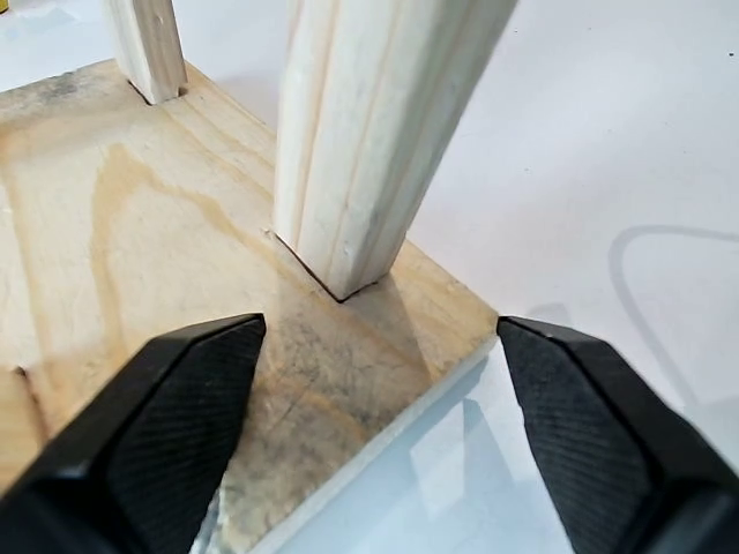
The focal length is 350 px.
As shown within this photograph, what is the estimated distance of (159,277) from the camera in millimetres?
110

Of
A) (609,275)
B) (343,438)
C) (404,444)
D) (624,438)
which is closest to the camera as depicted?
(624,438)

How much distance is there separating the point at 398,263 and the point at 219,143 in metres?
0.095

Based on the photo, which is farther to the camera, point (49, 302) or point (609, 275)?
point (609, 275)

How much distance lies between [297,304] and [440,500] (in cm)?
7.0

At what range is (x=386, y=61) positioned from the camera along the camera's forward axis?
0.201ft

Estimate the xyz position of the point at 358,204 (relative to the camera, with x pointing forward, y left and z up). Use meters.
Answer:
(0.089, 0.005, 0.025)

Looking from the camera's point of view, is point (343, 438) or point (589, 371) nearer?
point (589, 371)

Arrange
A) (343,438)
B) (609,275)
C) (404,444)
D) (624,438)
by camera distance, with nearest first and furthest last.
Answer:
(624,438) < (343,438) < (404,444) < (609,275)

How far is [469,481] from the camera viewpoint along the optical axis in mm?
103

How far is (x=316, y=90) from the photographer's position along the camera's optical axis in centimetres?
7.0

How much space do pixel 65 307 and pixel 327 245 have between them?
8.1 centimetres

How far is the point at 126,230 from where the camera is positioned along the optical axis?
11.9 cm

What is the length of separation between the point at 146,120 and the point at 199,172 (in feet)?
0.153

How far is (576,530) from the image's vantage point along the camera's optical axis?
6.6 centimetres

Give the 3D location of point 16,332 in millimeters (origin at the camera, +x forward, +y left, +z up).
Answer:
(99, 103, -9)

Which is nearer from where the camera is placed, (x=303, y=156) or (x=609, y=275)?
(x=303, y=156)

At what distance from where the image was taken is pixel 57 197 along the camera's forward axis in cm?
12.8

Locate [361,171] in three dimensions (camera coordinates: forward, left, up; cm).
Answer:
(7.9, 0.3, 3.0)

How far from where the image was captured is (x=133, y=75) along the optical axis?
15.5 centimetres

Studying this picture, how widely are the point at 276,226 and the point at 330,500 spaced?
8.5cm

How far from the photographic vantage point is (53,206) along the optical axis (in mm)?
126

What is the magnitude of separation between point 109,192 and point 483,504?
0.164 meters
